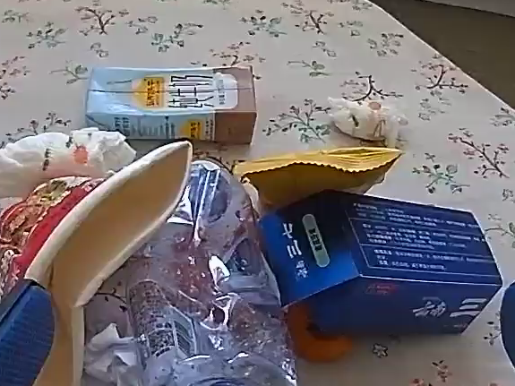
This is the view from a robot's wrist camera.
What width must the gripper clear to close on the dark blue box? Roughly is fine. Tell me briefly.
From the image, the width of the dark blue box is estimated at 71 millimeters.
